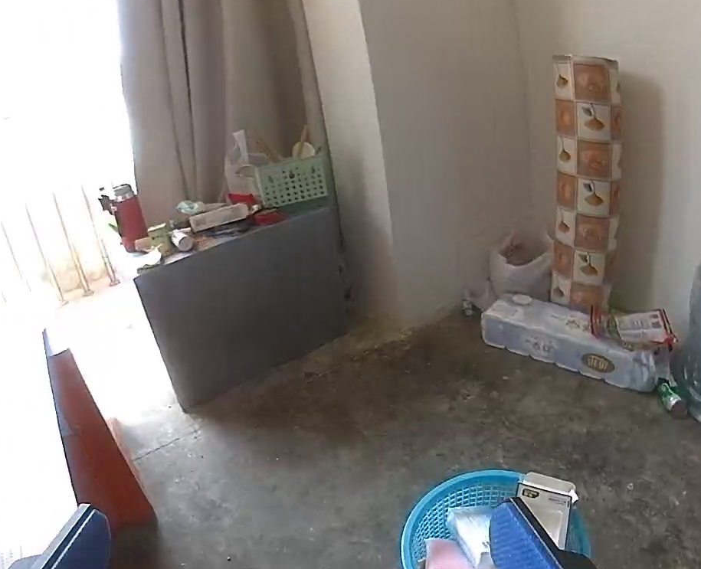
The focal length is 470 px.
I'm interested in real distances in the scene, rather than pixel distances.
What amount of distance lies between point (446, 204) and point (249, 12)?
0.816m

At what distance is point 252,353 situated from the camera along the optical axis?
4.113ft

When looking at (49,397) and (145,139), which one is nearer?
(49,397)

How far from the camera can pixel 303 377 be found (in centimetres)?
125.5

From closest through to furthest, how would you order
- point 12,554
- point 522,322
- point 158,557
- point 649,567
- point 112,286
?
point 12,554
point 649,567
point 158,557
point 522,322
point 112,286

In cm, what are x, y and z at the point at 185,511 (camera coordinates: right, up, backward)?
(-34.0, -46.4, -85.5)

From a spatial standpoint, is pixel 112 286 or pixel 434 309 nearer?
pixel 434 309

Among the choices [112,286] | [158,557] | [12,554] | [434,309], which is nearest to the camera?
[12,554]

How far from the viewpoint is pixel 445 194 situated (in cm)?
135.1

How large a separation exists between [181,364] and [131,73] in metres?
0.832

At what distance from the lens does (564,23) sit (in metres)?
1.175

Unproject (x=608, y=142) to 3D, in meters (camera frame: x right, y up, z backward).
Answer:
(0.660, 0.393, -1.048)

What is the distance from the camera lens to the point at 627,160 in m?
1.174

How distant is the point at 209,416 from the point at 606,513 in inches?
38.05

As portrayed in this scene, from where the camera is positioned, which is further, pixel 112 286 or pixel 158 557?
pixel 112 286

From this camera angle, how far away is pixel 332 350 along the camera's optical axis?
136.9 centimetres

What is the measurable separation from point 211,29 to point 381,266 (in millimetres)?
869

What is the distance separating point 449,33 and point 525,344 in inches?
35.28

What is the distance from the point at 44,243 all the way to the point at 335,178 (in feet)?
4.345

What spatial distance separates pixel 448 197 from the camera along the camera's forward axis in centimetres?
135.9

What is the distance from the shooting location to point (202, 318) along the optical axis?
1139 mm

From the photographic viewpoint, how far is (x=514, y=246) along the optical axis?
5.015 ft

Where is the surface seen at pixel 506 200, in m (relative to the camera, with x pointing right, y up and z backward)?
(0.515, 0.292, -1.493)
